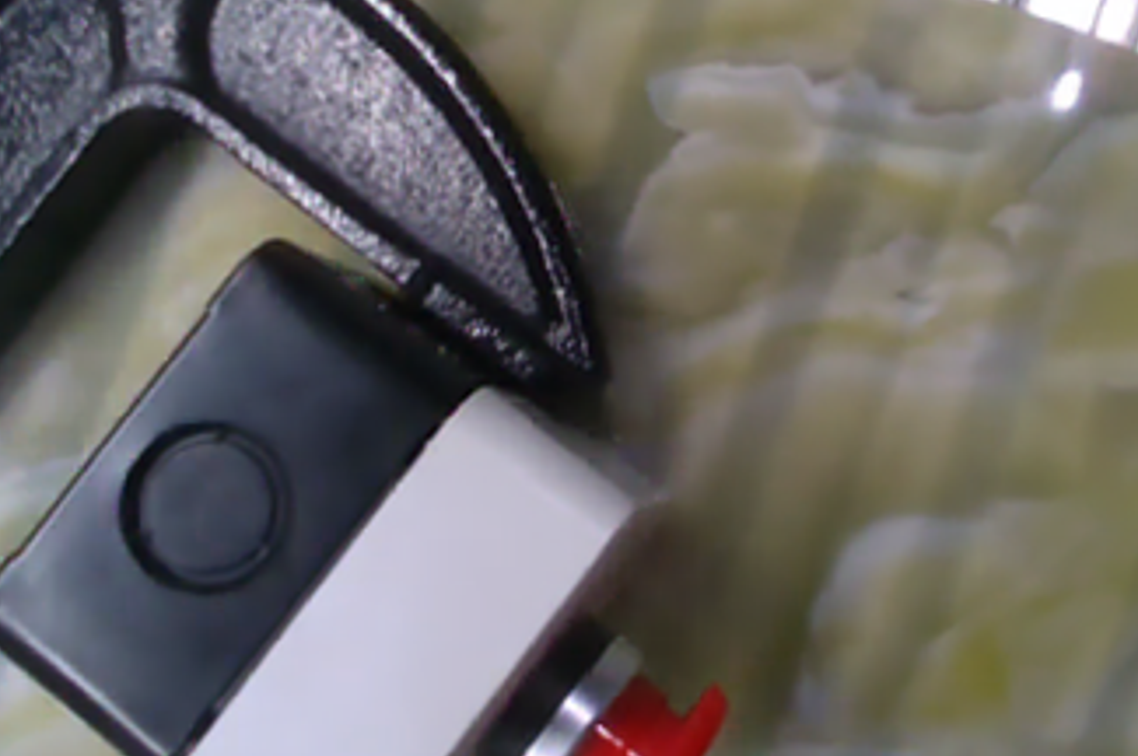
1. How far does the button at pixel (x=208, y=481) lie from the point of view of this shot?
Around 0.226 meters
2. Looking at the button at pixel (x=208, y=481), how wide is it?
Around 0.022 meters
